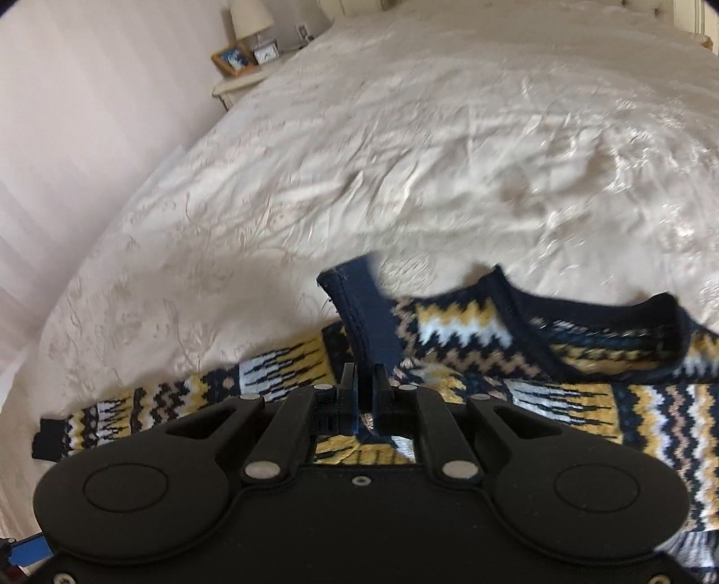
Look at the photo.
depth of pixel (514, 123)
Options: 78 cm | 40 cm

40 cm

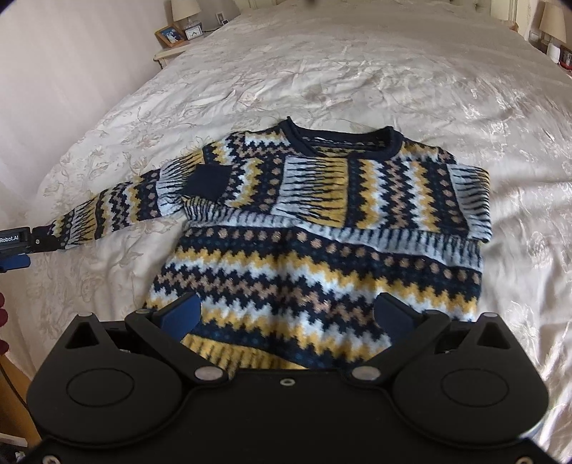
depth of pixel (163, 165)
Options: 44 cm | 18 cm | 28 cm | 11 cm

44 cm

